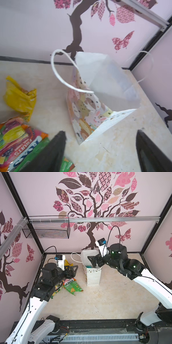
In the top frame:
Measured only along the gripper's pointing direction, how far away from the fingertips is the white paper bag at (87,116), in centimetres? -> 14.3
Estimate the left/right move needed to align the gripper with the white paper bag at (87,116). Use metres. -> left 0.032
